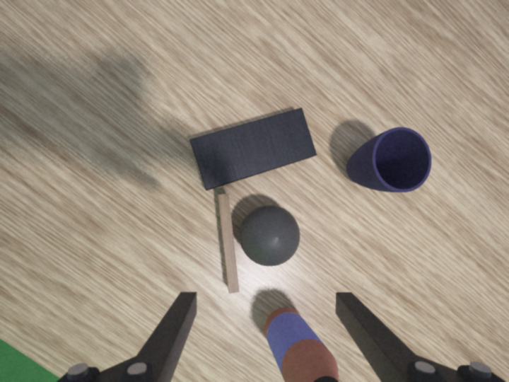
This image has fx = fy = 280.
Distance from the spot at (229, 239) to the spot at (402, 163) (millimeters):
219
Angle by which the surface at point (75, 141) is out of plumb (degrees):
90
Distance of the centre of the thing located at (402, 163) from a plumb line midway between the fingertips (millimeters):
192
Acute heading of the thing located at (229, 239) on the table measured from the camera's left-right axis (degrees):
83
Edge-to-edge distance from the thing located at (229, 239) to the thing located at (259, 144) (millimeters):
9
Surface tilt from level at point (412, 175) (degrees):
86
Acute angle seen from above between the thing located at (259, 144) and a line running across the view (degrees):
18
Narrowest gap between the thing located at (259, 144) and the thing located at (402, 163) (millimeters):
42
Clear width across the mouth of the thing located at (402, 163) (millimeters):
61
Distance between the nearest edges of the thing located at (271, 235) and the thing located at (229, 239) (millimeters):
7
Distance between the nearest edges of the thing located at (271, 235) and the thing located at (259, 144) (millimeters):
36
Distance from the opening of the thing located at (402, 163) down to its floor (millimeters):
78
